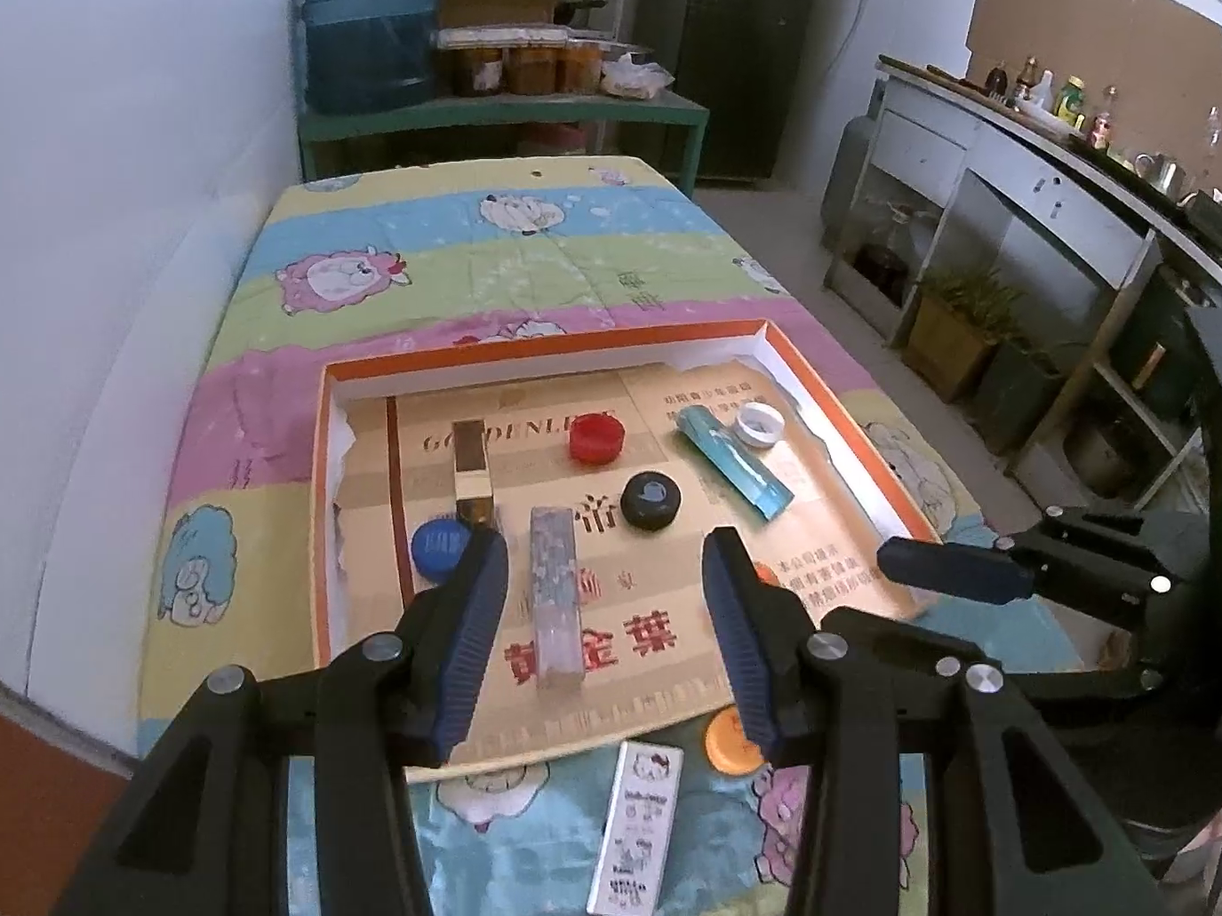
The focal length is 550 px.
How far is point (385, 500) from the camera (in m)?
0.26
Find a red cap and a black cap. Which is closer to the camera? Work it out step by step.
Red cap: at (595, 440), depth ≈ 29.6 cm
Black cap: at (650, 500), depth ≈ 26.8 cm
Depths: 26.8 < 29.6
Closer: black cap
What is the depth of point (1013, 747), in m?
0.05
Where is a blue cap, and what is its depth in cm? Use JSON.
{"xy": [436, 545], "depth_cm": 23.2}
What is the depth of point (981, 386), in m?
1.14
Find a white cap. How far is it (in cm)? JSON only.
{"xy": [759, 423], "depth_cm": 33.5}
